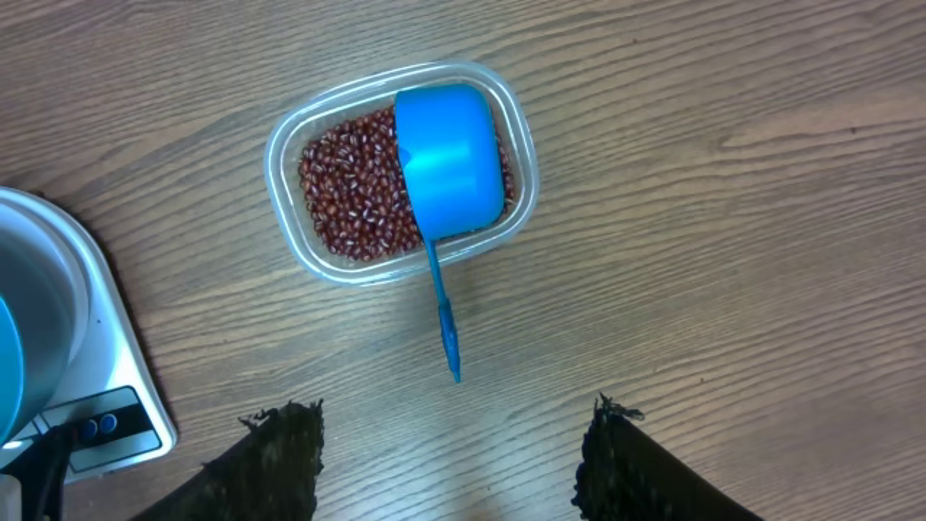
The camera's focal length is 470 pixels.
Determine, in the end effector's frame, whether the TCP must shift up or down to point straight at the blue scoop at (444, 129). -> up
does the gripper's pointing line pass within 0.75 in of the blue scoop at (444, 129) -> no
